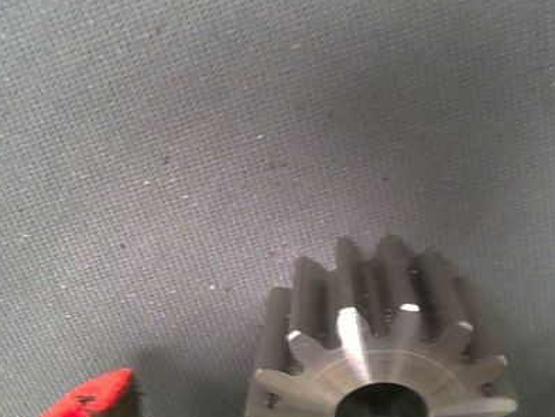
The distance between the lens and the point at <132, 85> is 3.5 in.
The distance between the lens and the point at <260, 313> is 4.0 in.
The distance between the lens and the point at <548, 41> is 3.2 in.
